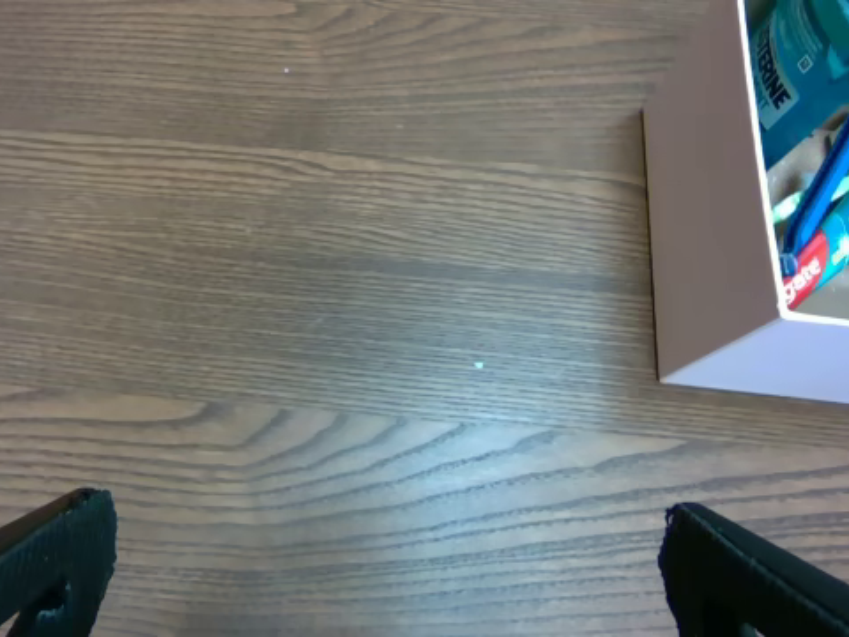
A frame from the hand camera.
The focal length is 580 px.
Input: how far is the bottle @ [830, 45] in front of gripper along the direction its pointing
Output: 0.192 metres
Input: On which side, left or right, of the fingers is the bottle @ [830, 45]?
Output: right
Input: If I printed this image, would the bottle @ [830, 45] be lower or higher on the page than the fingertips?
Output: higher
